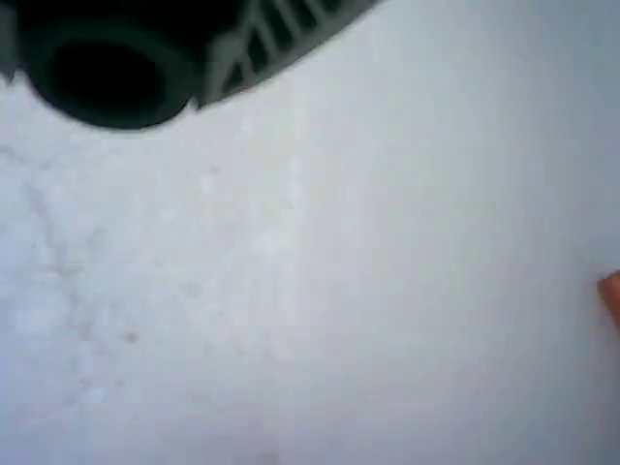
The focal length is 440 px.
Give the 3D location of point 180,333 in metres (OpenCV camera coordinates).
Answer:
(-0.071, 0.062, 0.255)

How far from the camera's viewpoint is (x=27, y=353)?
10.15 inches

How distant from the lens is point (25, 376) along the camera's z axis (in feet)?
0.86

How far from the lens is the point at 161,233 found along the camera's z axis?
0.24 m

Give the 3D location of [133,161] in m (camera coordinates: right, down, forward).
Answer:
(-0.089, -0.034, 0.230)

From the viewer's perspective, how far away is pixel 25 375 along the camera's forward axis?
0.26 metres

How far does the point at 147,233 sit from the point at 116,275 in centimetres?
3.1

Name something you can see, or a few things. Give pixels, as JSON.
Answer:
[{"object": "black sleeve", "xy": [97, 73]}]

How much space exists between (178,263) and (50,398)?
0.388ft

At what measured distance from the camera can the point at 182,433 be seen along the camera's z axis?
27.0cm

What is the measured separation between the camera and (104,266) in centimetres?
24.6

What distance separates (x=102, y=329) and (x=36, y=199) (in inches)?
3.19

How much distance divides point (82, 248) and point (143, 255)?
0.03 m

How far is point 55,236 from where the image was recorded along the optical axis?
0.793 ft

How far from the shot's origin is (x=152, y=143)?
0.23m
